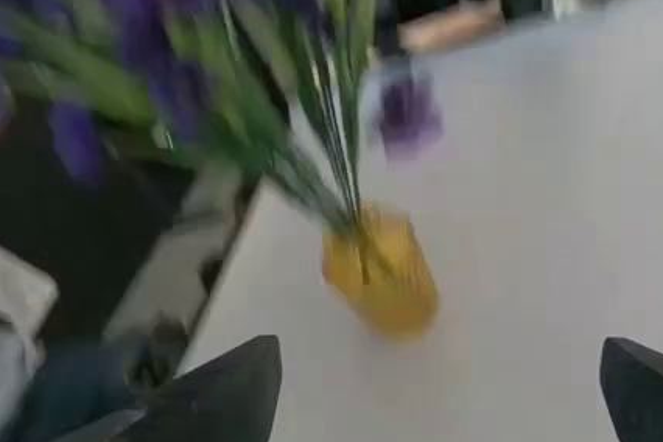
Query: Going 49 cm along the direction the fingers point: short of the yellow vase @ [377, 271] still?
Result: No.
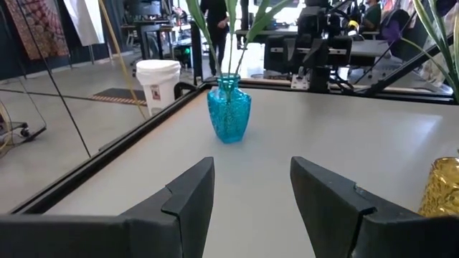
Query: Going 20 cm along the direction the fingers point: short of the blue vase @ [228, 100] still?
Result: Yes.
